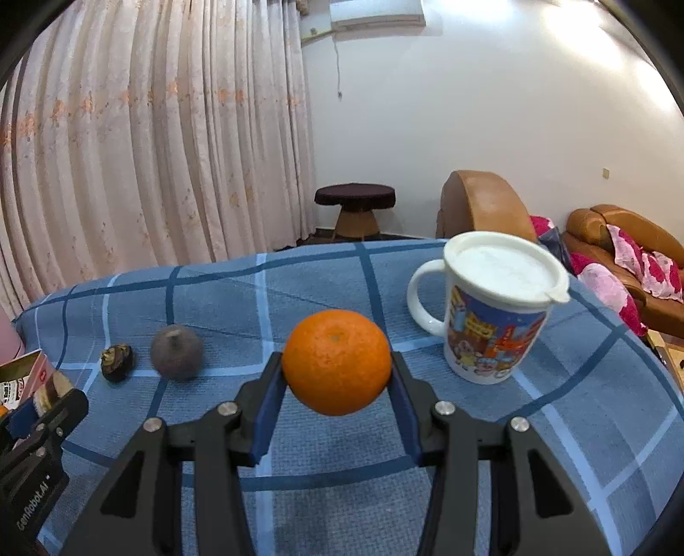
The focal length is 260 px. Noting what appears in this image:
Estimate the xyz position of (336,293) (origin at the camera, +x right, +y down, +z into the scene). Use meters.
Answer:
(0.002, 0.000, 0.243)

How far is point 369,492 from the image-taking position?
0.392 ft

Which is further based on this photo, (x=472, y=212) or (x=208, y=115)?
(x=208, y=115)

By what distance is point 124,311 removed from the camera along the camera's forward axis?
0.753 ft

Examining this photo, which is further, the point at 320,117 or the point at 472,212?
the point at 320,117

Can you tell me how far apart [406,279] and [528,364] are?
0.14 m

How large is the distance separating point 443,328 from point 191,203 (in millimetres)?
1314

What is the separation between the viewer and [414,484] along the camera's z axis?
0.395 ft

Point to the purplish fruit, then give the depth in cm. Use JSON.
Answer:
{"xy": [176, 352], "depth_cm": 18.2}

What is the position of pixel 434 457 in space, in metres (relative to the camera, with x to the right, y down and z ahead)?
(0.029, 0.047, 0.060)

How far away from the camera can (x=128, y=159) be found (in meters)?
0.77

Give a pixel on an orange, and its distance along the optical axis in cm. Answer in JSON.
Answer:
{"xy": [337, 362], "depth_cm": 9.3}

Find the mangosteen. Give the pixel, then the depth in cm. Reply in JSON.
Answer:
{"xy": [118, 362], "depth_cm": 18.6}

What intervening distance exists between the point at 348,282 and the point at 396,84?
229.7 centimetres

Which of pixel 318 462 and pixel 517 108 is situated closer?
pixel 318 462

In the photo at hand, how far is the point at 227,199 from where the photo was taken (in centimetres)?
140.7

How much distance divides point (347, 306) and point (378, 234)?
192.6 centimetres

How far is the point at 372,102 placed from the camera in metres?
1.81

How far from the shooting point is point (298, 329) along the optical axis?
0.355 ft

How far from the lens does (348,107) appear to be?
1894mm
